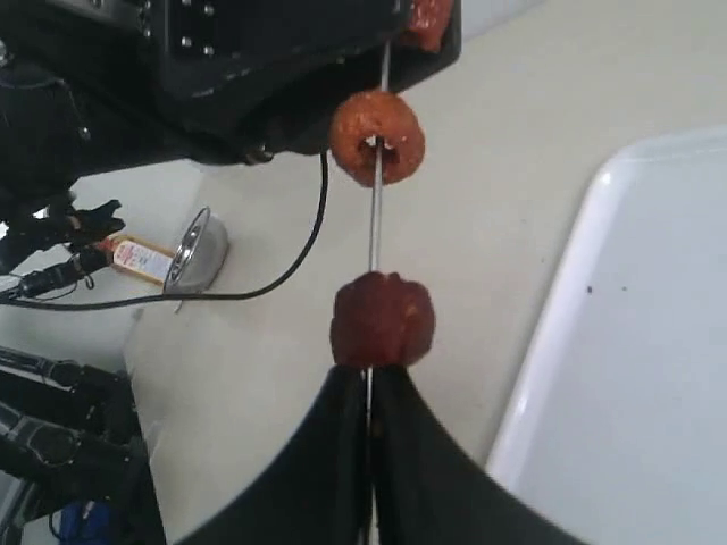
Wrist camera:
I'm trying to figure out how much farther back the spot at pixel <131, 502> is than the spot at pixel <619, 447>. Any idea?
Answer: 32.0 inches
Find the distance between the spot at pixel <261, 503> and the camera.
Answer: 2.7 inches
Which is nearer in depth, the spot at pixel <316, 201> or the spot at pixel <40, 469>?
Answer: the spot at pixel <316, 201>
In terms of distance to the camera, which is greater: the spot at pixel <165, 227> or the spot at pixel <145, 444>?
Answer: the spot at pixel <165, 227>
